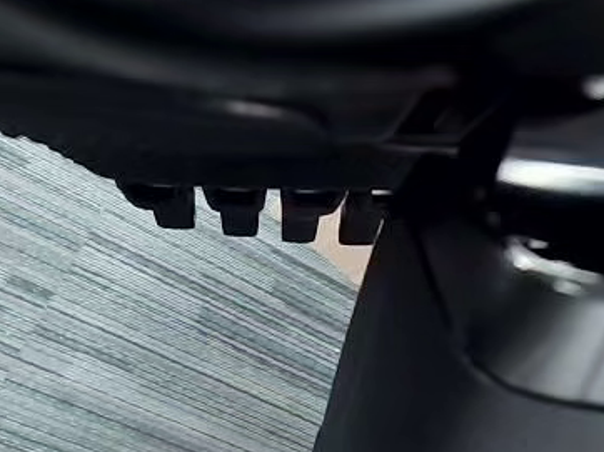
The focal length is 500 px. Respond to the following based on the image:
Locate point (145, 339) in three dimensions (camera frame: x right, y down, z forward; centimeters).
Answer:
(-18.1, 13.2, 55.9)

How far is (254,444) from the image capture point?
568 mm

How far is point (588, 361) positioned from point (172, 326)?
0.574 m

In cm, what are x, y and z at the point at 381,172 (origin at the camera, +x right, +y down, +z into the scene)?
(1.0, -0.6, 6.4)

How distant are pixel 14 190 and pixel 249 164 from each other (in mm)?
582

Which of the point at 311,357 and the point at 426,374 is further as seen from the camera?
the point at 311,357

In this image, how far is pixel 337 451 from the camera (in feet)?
0.206

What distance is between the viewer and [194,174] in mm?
69

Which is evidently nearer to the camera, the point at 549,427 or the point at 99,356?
the point at 549,427

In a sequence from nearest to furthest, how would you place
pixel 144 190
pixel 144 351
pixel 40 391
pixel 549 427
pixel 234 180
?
1. pixel 549 427
2. pixel 234 180
3. pixel 144 190
4. pixel 40 391
5. pixel 144 351

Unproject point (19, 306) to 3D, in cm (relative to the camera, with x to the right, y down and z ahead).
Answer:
(-30.4, 8.6, 51.7)

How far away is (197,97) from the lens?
4.8 centimetres

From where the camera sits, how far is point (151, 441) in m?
0.524

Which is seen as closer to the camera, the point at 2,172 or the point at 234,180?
the point at 234,180

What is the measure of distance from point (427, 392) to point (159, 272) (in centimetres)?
57.5

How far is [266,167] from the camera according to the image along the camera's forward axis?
2.56 inches

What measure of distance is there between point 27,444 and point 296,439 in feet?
0.985

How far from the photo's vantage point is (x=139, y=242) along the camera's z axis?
59.3 centimetres

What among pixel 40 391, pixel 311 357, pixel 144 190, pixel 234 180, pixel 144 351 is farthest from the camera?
pixel 311 357

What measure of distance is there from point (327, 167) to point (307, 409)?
0.597m

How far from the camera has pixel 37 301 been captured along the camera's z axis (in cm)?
52.6

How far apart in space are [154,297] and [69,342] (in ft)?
0.344

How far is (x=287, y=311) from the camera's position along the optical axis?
642 mm
